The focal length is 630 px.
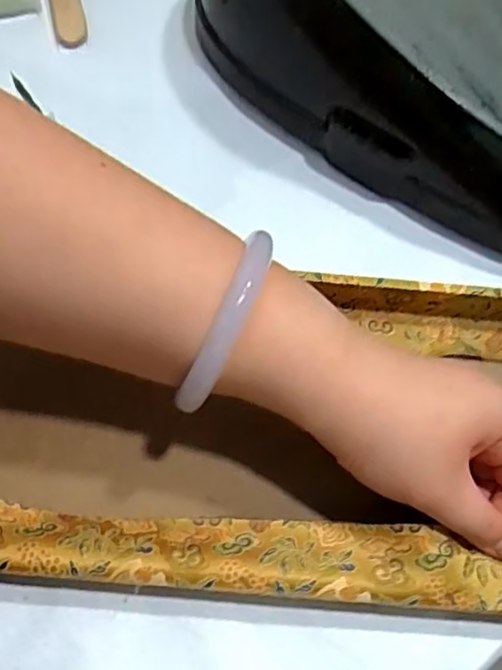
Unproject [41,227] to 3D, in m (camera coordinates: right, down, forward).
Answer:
(-0.076, -0.036, 0.242)

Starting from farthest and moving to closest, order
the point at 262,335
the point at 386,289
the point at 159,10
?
the point at 159,10 > the point at 386,289 > the point at 262,335

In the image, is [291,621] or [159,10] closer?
[291,621]

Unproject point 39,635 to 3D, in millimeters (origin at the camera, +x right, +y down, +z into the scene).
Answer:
(-107, 152, 293)

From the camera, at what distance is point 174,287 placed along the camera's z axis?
25.6 cm

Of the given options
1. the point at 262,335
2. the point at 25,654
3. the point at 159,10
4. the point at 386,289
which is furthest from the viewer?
the point at 159,10

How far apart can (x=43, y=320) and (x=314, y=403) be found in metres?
0.118

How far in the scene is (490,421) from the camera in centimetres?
27.6

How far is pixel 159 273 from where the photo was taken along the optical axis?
25.4 centimetres

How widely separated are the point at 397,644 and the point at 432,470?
0.325ft

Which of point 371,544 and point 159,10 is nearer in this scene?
point 371,544

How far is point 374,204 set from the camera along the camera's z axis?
41.1cm

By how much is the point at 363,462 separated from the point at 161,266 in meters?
0.121

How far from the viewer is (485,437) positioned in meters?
0.281

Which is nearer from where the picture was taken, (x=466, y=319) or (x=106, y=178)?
(x=106, y=178)

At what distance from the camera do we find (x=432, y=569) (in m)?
0.284

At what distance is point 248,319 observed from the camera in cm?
26.2

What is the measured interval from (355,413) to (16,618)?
0.650ft

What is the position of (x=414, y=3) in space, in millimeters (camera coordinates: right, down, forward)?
(85, -166, 388)

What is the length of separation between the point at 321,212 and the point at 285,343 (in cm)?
17.5

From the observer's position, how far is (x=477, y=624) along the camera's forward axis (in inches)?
12.04

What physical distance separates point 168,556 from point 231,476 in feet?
0.204

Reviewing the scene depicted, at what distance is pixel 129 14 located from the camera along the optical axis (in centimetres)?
47.0
